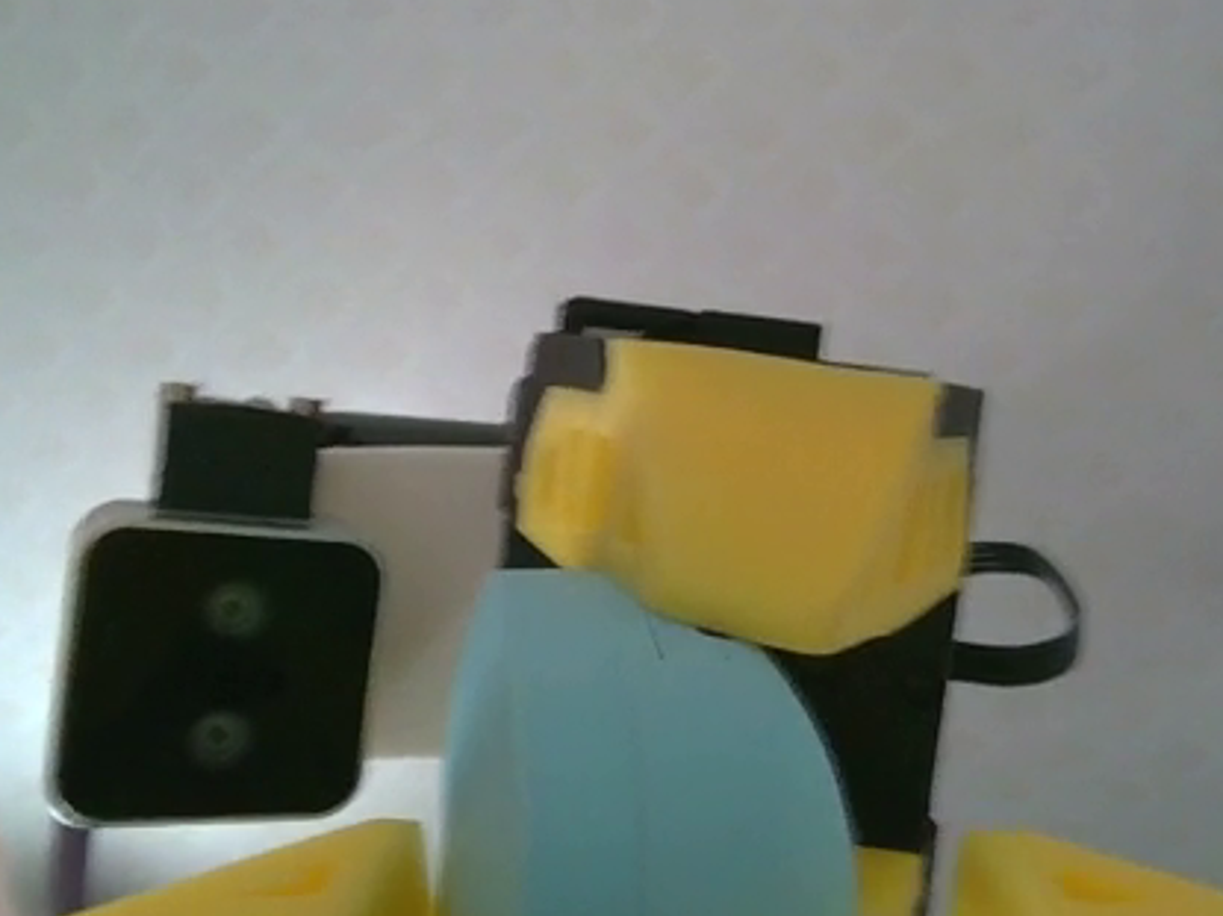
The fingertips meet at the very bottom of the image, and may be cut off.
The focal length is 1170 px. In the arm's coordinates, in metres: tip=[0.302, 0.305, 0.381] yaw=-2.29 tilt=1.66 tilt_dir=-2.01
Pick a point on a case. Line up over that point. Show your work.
Case: at (643, 852)
Where the gripper would land: right of the picture
Error right in the picture ≈ -0.007 m
Error up in the picture ≈ -0.017 m
Picture right, in the arm's axes = (cos(yaw), sin(yaw)) = (cos(-2.29), sin(-2.29)) = (-0.659, -0.752)
Picture up, in the arm's axes = (-sin(yaw), cos(yaw)) = (0.752, -0.659)
Move = error right × picture right + error up × picture up = -0.007 × (-0.659, -0.752) + (-0.017) × (0.752, -0.659) = (-0.008, 0.016) m
New position = tip + move = (0.302, 0.305) + (-0.008, 0.016) = (0.294, 0.321) m
Distance to move = √((-0.008)² + 0.016²) = 0.018 m
Lined up to begin with (within 0.02 m)? 0.018 < 0.02, so yes
